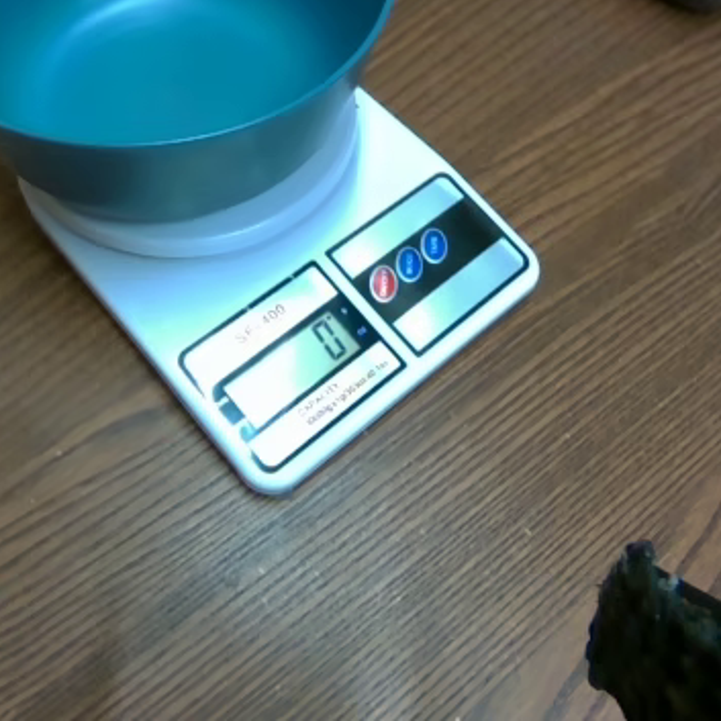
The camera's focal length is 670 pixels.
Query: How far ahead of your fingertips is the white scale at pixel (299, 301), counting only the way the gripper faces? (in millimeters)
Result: Roughly 168 millimeters.
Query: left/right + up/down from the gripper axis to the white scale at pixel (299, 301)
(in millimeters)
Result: Right by 2 millimeters, down by 22 millimeters.
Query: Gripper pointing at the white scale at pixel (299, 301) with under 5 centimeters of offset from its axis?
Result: yes
